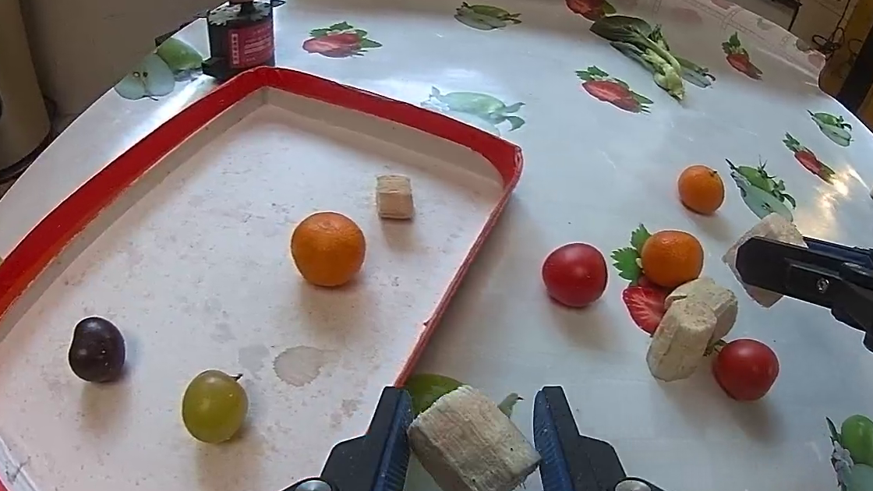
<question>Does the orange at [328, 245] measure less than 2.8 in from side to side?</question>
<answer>Yes.</answer>
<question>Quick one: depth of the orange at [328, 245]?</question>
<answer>8.0 in.</answer>
